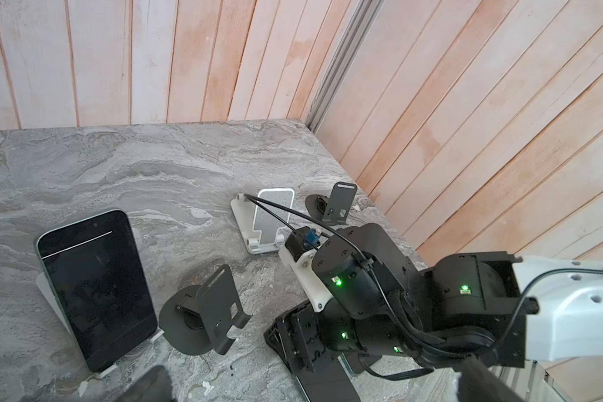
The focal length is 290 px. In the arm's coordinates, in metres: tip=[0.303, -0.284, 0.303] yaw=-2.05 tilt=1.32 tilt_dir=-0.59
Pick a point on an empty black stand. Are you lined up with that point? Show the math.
Empty black stand: pixel (208, 312)
Going straight down, the gripper lands: below the picture
Offset right in the picture ≈ -0.025 m
Offset up in the picture ≈ 0.135 m
Picture right, in the arm's axes = (cos(yaw), sin(yaw)) = (cos(-2.05), sin(-2.05)) = (-0.461, -0.887)
Picture up, in the arm's axes = (-sin(yaw), cos(yaw)) = (0.887, -0.461)
Move = offset right × picture right + offset up × picture up = -0.025 × (-0.461, -0.887) + 0.135 × (0.887, -0.461) = (0.131, -0.040) m
Goal = tip + move = (0.303, -0.284) + (0.131, -0.040) = (0.434, -0.324) m
Distance to move = √(0.131² + (-0.040)²) = 0.137 m
Lined up (within 0.02 m)? 0.137 ≥ 0.02, so no
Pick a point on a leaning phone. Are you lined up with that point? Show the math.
Leaning phone: pixel (99, 286)
Going straight down, the gripper lands: below the picture
Offset right in the picture ≈ -0.127 m
Offset up in the picture ≈ 0.128 m
Picture right, in the arm's axes = (cos(yaw), sin(yaw)) = (cos(-2.05), sin(-2.05)) = (-0.461, -0.887)
Picture up, in the arm's axes = (-sin(yaw), cos(yaw)) = (0.887, -0.461)
Move = offset right × picture right + offset up × picture up = -0.127 × (-0.461, -0.887) + 0.128 × (0.887, -0.461) = (0.172, 0.054) m
Goal = tip + move = (0.303, -0.284) + (0.172, 0.054) = (0.475, -0.230) m
Distance to move = √(0.172² + 0.054²) = 0.180 m
Lined up (within 0.02 m)? 0.180 ≥ 0.02, so no
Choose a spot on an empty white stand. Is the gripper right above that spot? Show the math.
Empty white stand: pixel (266, 222)
Going straight down, the gripper lands: below the picture
Offset right in the picture ≈ 0.028 m
Offset up in the picture ≈ 0.301 m
Picture right, in the arm's axes = (cos(yaw), sin(yaw)) = (cos(-2.05), sin(-2.05)) = (-0.461, -0.887)
Picture up, in the arm's axes = (-sin(yaw), cos(yaw)) = (0.887, -0.461)
Move = offset right × picture right + offset up × picture up = 0.028 × (-0.461, -0.887) + 0.301 × (0.887, -0.461) = (0.254, -0.164) m
Goal = tip + move = (0.303, -0.284) + (0.254, -0.164) = (0.557, -0.448) m
Distance to move = √(0.254² + (-0.164)²) = 0.302 m
Lined up (within 0.02 m)? 0.302 ≥ 0.02, so no
